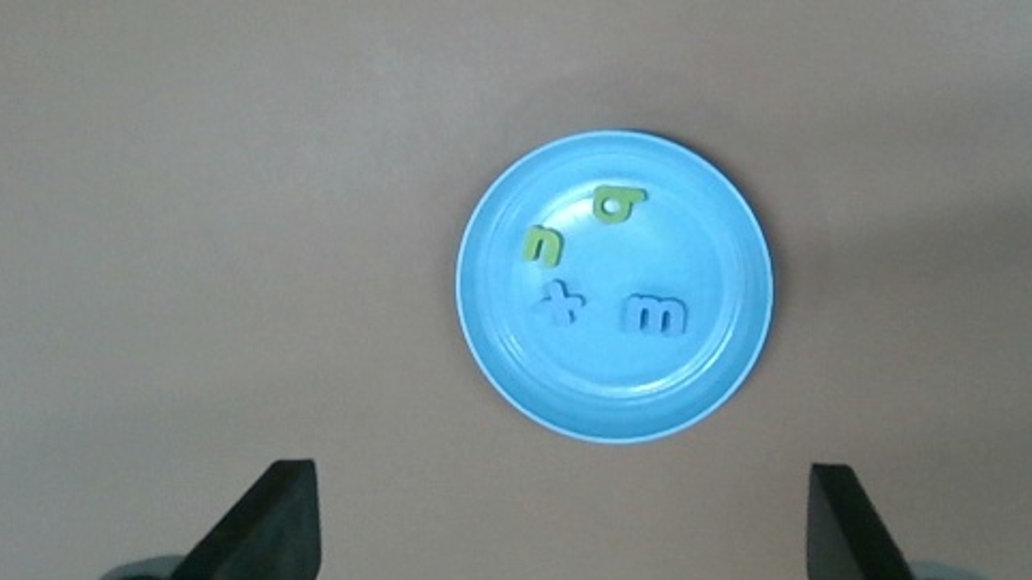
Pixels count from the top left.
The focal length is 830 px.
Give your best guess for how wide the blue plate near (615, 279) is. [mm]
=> Around 200mm across.
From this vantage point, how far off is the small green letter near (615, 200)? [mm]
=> Somewhere near 537mm.
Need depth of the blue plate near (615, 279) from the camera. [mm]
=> Roughly 542mm from the viewpoint.
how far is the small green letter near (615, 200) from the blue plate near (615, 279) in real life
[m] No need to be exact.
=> Somewhere around 0.05m.
